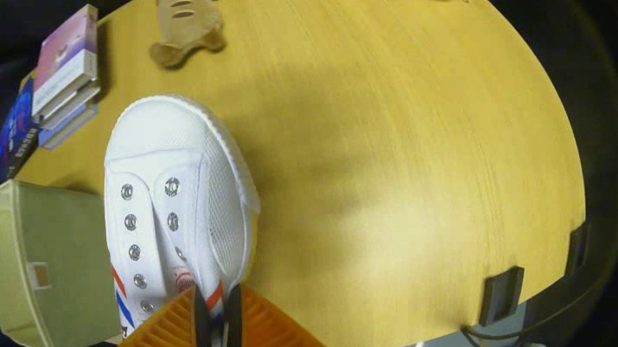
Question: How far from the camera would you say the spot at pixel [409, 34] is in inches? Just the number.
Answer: 13.1

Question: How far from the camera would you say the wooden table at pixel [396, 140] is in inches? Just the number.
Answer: 12.4

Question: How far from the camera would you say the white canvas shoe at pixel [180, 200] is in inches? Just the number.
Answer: 4.6

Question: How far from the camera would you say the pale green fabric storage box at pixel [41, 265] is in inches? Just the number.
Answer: 8.2

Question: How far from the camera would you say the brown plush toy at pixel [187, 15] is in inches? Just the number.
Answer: 13.0

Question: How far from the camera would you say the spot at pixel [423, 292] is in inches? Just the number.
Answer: 11.2

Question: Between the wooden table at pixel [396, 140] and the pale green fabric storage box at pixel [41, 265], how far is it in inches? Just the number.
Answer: 18.1

